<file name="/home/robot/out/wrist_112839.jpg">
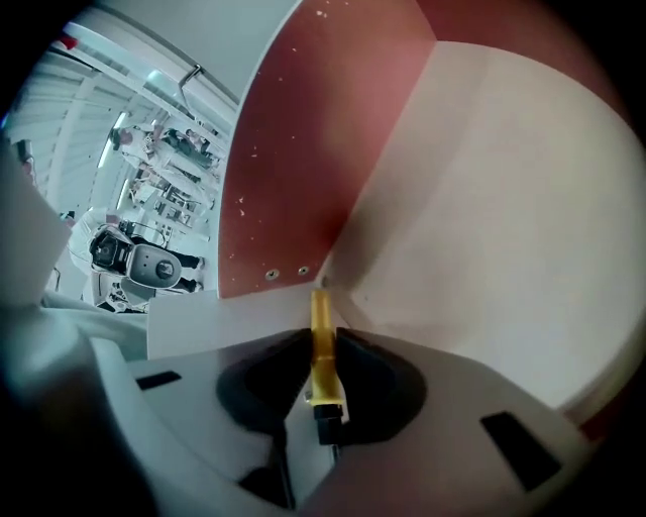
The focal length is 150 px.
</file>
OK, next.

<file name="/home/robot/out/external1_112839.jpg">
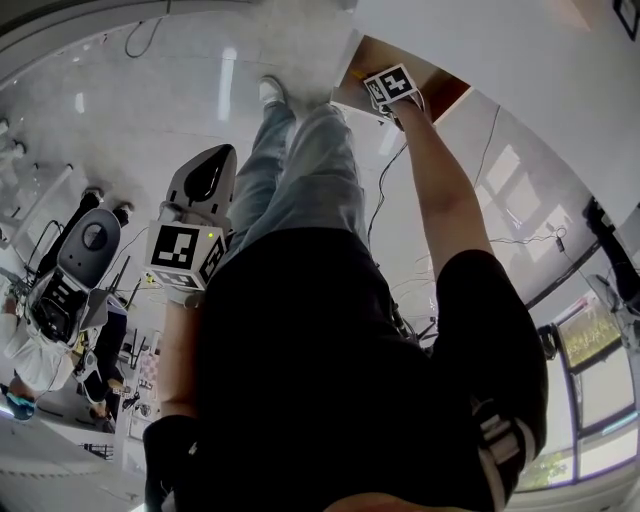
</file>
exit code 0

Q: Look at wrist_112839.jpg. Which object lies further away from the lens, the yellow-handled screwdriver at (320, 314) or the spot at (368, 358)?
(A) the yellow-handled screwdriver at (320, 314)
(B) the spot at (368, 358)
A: A
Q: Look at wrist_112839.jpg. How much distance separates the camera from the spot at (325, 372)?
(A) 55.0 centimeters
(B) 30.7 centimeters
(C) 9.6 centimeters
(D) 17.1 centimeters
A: C
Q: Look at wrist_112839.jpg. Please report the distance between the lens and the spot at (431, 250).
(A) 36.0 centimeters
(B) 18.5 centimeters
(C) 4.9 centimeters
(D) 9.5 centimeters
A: D
